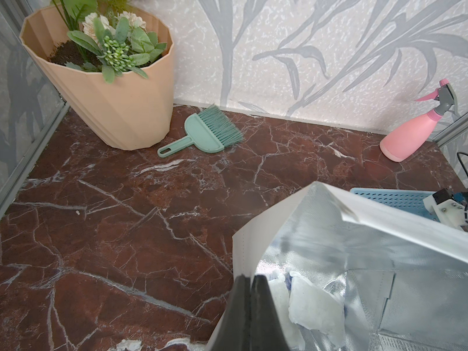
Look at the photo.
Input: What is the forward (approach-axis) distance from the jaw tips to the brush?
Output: 41.0 cm
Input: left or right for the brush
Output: left
